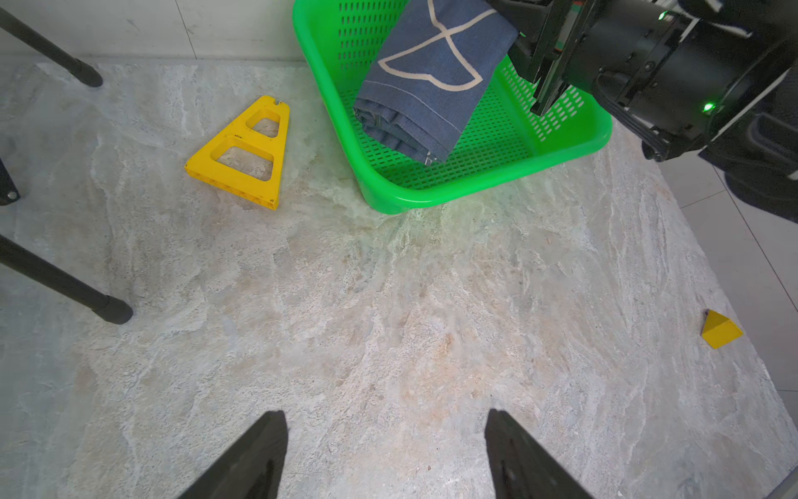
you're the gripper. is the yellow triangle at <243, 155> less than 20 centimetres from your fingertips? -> No.
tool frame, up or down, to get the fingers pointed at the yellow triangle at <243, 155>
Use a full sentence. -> In the gripper frame, the vertical direction toward the yellow triangle at <243, 155> is up.
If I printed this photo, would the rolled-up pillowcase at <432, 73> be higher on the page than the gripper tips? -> Yes.
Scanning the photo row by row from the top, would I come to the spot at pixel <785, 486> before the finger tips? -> No.
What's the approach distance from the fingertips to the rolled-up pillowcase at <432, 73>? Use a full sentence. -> Counting only the direction the gripper points, the rolled-up pillowcase at <432, 73> is ahead of the jaw tips by 8.1 inches.
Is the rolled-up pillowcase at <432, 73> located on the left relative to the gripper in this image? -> No.
